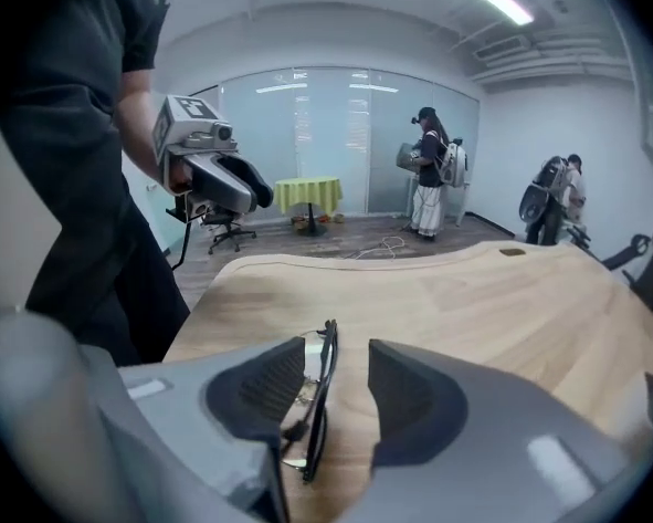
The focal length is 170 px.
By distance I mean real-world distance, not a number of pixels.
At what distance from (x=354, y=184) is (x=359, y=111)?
1163 millimetres

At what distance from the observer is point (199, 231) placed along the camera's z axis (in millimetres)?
2720

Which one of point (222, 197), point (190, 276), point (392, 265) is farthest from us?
point (190, 276)

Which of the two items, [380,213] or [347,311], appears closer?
[347,311]

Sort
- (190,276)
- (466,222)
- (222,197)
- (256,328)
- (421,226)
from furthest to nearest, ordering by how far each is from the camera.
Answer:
(466,222)
(421,226)
(190,276)
(256,328)
(222,197)

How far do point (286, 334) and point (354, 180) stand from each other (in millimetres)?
2786

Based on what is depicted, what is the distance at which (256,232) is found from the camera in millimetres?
2480

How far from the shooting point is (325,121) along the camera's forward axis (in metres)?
2.033

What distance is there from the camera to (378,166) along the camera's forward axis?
2420mm

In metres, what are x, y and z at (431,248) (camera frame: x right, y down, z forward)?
(1.312, -0.162, 1.860)

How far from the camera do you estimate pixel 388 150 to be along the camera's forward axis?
2.283 m

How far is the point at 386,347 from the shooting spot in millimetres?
95

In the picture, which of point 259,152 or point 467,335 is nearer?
point 467,335

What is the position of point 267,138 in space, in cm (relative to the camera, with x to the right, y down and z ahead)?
(-91.2, -185.7, 212.3)

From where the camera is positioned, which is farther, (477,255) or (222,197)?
(477,255)

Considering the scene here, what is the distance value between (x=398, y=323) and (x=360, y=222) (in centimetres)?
258.8

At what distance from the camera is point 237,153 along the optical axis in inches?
7.54

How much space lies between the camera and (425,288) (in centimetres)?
23.2

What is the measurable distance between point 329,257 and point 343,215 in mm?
1296

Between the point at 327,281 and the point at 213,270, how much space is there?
1882 millimetres

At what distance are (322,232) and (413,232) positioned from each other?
1354mm

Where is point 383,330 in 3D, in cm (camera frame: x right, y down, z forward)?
(6.7, 8.1, 18.1)

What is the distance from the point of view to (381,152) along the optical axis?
2.294m
